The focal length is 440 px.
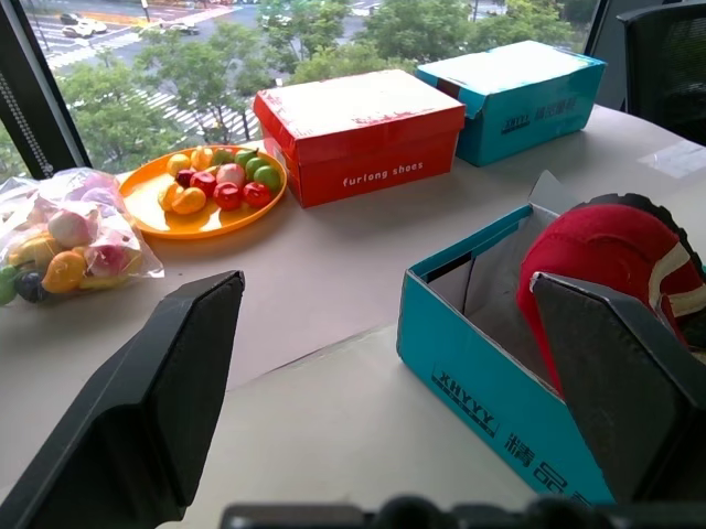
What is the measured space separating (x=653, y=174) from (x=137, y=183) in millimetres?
641

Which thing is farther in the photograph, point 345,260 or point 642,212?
point 345,260

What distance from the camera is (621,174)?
556mm

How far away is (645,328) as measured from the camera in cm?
6.9

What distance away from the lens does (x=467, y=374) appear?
268mm

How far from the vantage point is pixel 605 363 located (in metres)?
0.075

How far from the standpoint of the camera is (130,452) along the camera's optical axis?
0.202 ft

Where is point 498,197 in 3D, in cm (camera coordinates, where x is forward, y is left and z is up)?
(51.6, -17.0, 8.1)

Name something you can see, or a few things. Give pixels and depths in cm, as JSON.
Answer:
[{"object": "plain blue box", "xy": [519, 89], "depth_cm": 52.5}, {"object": "red box", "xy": [364, 132], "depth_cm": 46.4}]

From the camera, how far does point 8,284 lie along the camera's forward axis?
36.4cm

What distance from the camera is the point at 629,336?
0.068 meters

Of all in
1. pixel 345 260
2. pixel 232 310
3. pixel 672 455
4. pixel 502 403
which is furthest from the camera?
pixel 345 260

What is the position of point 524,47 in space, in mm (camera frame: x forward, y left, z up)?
(650, -255, 330)

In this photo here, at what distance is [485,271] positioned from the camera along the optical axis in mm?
341

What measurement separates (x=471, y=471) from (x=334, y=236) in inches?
10.50

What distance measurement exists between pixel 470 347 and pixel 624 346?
18.8cm

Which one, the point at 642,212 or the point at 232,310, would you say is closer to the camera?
the point at 232,310

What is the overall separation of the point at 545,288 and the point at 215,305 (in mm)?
71
